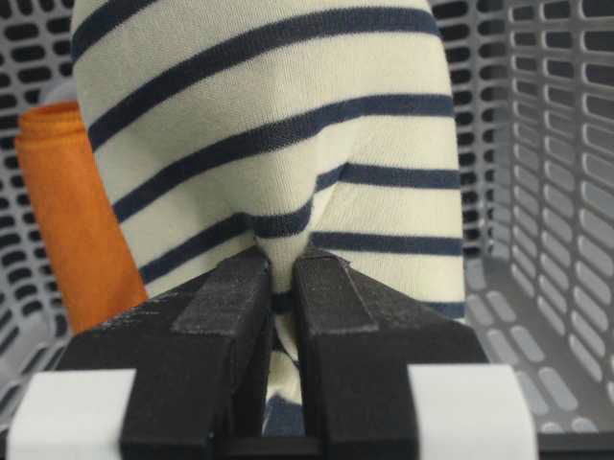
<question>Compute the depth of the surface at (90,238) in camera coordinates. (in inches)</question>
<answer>~13.4 inches</answer>
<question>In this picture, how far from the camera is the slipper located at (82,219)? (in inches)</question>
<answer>~13.2 inches</answer>
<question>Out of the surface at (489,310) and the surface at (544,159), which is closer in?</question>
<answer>the surface at (544,159)</answer>
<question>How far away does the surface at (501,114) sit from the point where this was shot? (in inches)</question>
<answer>~16.2 inches</answer>
